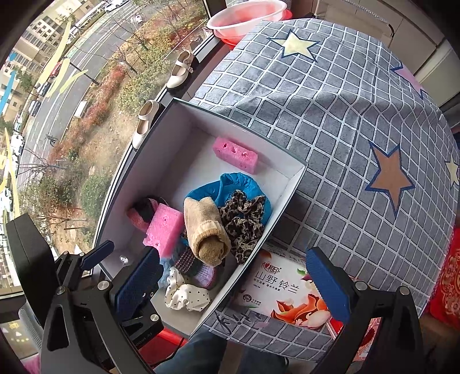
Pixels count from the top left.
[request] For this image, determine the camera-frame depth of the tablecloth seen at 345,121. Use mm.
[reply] It's roughly 267mm from the lens.
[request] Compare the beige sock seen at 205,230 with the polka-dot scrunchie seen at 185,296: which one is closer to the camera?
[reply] The beige sock.
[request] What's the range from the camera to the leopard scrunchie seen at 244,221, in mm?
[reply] Roughly 202mm from the viewpoint.
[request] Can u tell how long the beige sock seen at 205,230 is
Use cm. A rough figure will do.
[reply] It measures roughly 8cm.
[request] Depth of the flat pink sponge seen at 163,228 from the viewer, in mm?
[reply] About 230mm.
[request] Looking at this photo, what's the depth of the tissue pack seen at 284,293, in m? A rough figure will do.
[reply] Approximately 0.20m.
